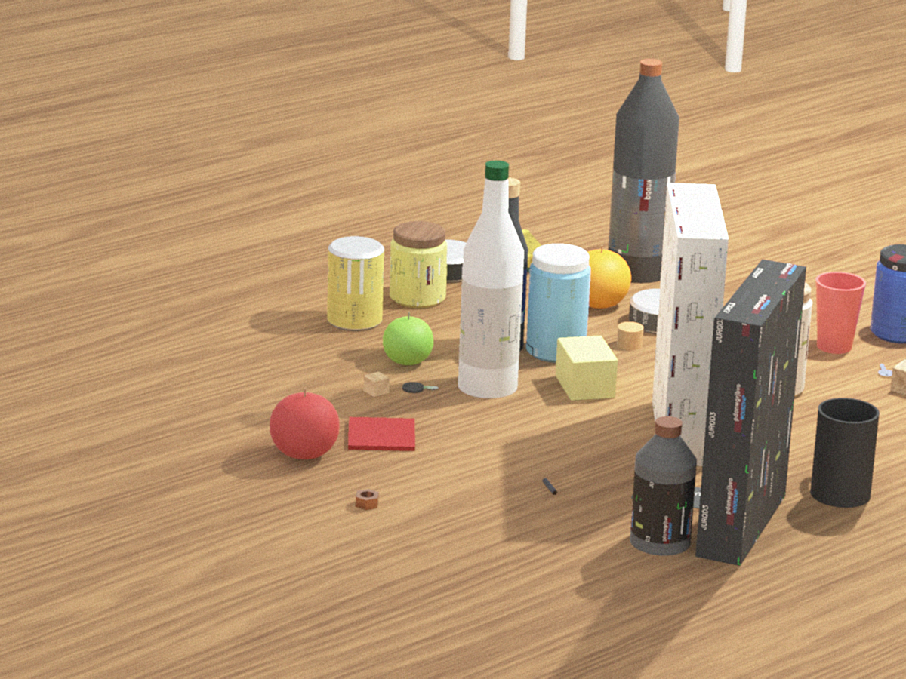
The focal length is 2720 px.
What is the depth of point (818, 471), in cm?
319.9
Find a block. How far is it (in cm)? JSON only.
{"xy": [376, 384], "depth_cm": 343.2}
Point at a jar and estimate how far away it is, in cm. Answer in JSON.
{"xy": [556, 298], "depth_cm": 351.6}
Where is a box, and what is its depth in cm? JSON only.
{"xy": [688, 307], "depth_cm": 320.4}
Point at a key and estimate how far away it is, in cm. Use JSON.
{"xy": [417, 387], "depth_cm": 346.3}
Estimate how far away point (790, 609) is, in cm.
296.5
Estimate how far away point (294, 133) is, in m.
4.37
